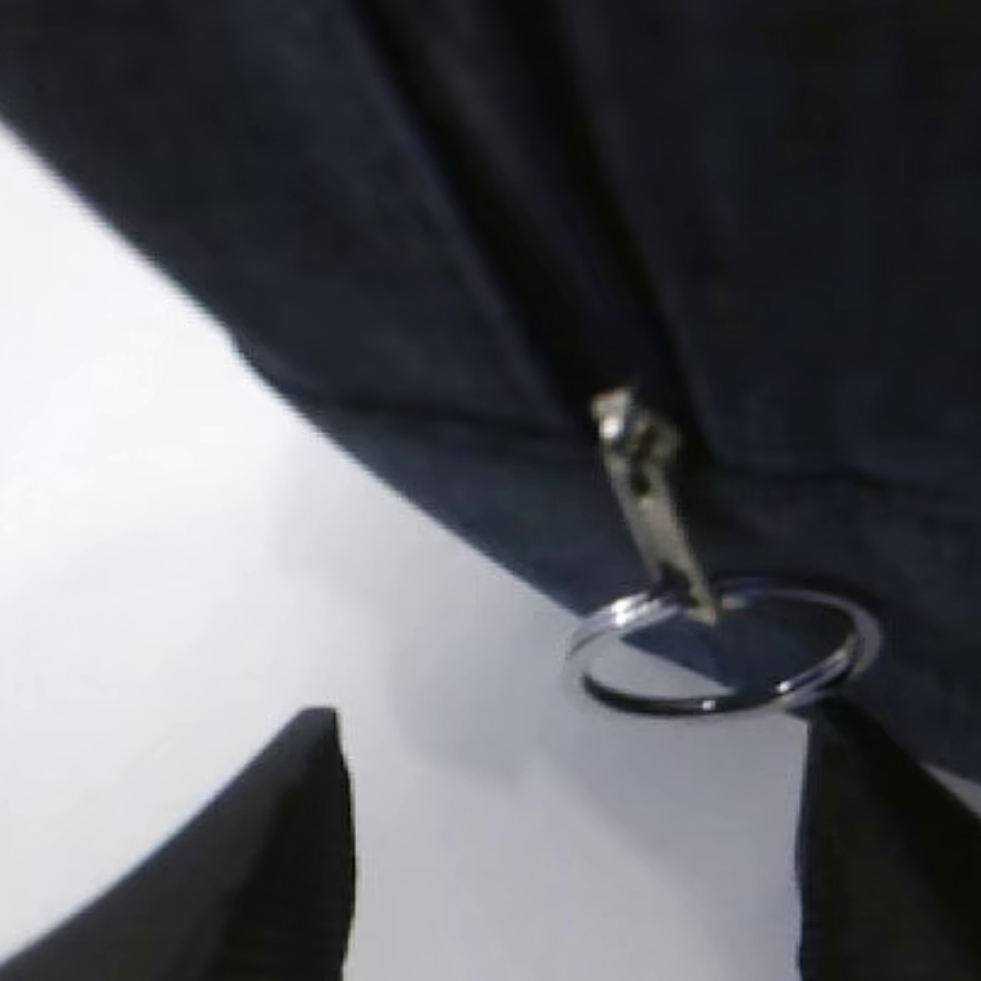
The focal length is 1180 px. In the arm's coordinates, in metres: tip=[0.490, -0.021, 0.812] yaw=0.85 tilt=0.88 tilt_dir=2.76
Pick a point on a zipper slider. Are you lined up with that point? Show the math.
Zipper slider: at (639, 440)
Where the gripper would land, going straight down: (718, 856)
Gap right in the picture ~ 0.022 m, after correcting for the viewing angle (in raw pixels, the point is left of the landing spot)
Gap up in the picture ~ 0.014 m
Picture right, in the arm's axes = (cos(yaw), sin(yaw)) = (cos(0.85), sin(0.85)) = (0.660, 0.751)
Picture up, in the arm's axes = (-sin(yaw), cos(yaw)) = (-0.751, 0.660)
Move = gap right * picture right + gap up * picture up = 0.022 * (0.660, 0.751) + 0.014 * (-0.751, 0.660) = (0.004, 0.026) m
Target = tip + move = (0.490, -0.021) + (0.004, 0.026) = (0.494, 0.005) m
Distance to move = sqrt(0.004**2 + 0.026**2) = 0.026 m
Lined up (within 0.02 m)? 0.026 >= 0.02, so no
